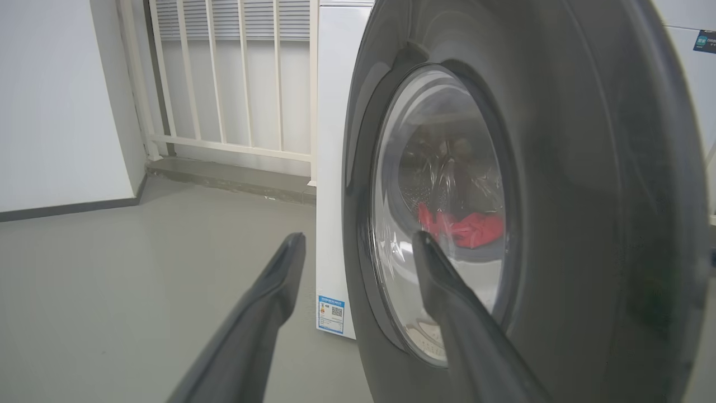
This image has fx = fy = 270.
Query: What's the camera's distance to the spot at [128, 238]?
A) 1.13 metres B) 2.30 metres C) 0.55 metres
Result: A)
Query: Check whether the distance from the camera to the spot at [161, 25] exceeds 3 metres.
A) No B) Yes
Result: A)
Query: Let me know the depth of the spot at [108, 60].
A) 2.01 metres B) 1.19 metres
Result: B)
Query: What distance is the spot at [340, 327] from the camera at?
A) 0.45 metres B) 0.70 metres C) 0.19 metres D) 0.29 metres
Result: B)
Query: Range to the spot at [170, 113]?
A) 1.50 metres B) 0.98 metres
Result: A)
